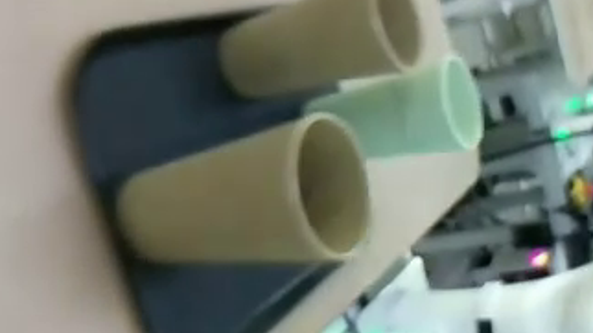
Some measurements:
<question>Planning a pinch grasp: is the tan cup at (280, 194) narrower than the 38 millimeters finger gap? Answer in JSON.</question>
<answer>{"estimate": false}</answer>
